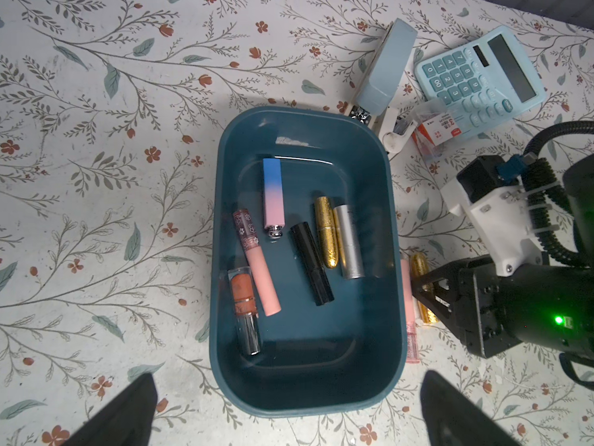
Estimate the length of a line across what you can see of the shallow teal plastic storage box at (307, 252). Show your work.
True size ~ 24.4 cm
Edges: (307, 111), (307, 414)
Size in the image = 414 - 111 = 303 px
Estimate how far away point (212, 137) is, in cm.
30.2
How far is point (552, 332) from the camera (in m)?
0.176
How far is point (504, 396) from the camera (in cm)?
30.7
